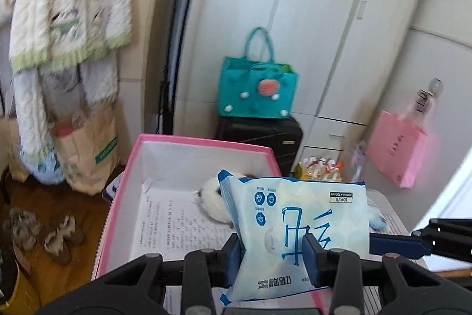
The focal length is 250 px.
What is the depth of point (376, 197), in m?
0.579
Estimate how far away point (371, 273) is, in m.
0.094
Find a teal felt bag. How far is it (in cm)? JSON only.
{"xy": [258, 89], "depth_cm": 90.4}
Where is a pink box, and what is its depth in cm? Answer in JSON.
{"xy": [202, 144], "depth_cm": 36.7}
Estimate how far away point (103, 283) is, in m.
0.064
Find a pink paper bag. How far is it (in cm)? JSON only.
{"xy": [397, 151], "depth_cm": 103.1}
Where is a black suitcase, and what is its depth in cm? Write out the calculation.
Location: (263, 137)
Edge pixels: (234, 117), (297, 152)
Apparent span = sqrt((297 - 234)^2 + (152 - 117)^2) = 72 px
Actual span: about 30.7 cm
Distance from the camera = focal length * actual span / apparent span = 250 * 30.7 / 72 = 106.6 cm
